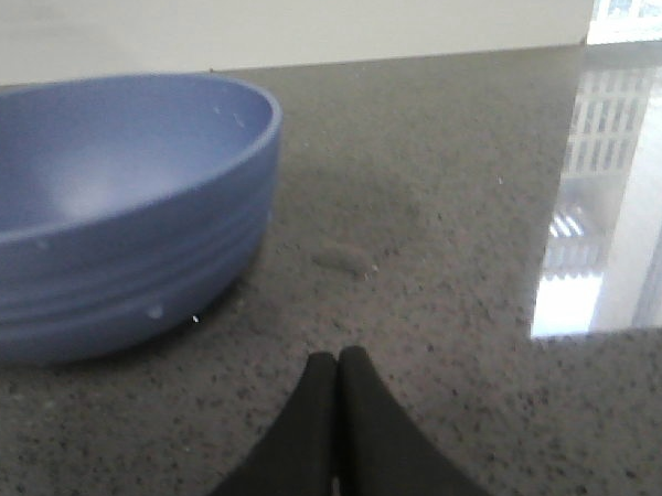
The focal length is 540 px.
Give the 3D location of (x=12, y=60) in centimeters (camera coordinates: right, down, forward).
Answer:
(-30.9, -18.3, 53.2)

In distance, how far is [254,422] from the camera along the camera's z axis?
16.8 centimetres

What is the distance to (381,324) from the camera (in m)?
0.20

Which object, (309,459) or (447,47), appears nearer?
(309,459)

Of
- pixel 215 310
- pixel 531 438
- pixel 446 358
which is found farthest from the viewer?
pixel 215 310

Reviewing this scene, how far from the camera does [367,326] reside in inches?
7.96

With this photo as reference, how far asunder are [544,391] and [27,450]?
0.16 meters

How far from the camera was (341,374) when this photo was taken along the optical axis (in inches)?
3.95

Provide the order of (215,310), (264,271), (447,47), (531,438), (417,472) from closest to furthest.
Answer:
1. (417,472)
2. (531,438)
3. (215,310)
4. (264,271)
5. (447,47)

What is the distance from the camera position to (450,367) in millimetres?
182

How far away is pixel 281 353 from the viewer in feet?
0.63

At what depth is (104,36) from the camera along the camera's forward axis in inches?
20.67

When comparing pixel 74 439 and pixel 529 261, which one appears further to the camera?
pixel 529 261

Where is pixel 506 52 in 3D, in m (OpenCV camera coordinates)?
(0.172, -0.192, 0.528)

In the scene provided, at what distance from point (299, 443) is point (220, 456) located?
91mm

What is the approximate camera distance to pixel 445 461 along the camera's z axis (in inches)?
2.91

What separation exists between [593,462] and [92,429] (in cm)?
14.7

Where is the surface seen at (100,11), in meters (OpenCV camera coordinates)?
(-0.216, -0.222, 0.514)

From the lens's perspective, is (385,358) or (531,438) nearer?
(531,438)

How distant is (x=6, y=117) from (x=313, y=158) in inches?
6.52

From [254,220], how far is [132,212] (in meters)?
0.05

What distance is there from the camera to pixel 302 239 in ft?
0.84

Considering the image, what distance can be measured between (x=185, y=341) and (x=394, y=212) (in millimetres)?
124
